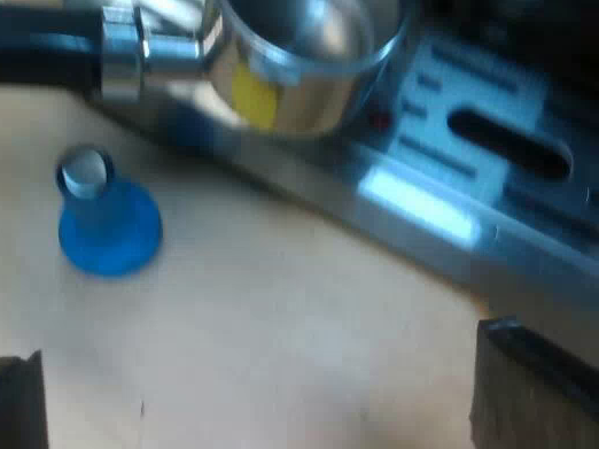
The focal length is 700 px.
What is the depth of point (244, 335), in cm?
33.8
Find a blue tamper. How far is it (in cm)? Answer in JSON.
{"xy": [108, 219], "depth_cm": 31.4}
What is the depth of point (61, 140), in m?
0.376
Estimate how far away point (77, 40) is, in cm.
20.6
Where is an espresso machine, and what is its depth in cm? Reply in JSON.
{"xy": [461, 173], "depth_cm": 30.5}
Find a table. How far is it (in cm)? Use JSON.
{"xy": [266, 323], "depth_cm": 34.1}
